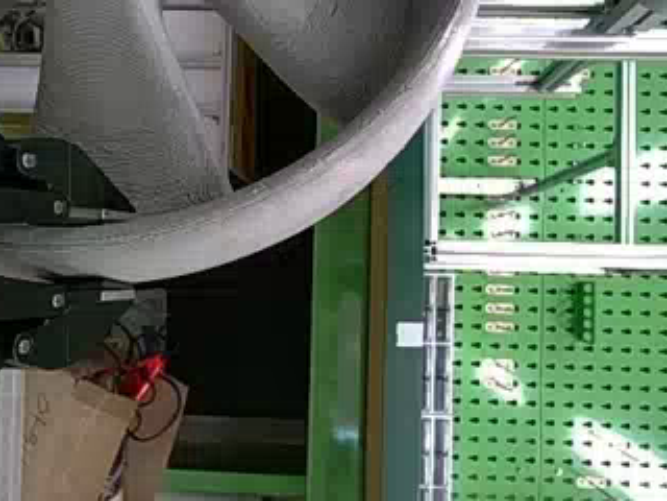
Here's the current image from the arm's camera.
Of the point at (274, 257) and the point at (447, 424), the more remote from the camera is the point at (274, 257).
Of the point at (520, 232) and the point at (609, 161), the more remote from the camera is the point at (520, 232).
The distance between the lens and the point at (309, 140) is 1.3m.
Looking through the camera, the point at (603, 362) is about 1.2m away.
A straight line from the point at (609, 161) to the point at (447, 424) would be 0.7m long.
